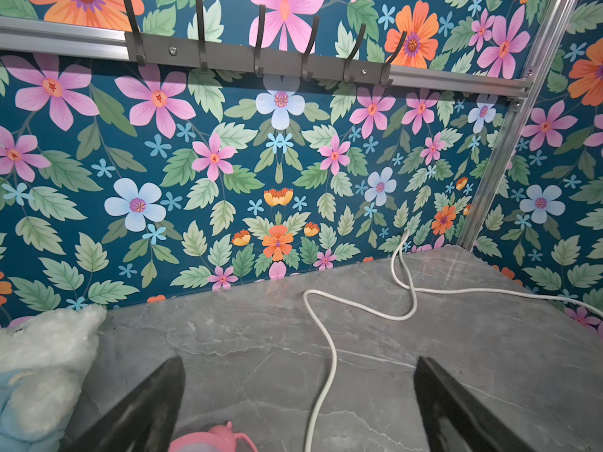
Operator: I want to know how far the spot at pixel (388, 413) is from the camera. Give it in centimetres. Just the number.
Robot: 34.6
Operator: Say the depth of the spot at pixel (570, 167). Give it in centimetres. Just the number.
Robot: 56.1
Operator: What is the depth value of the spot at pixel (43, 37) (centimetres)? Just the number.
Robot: 30.1
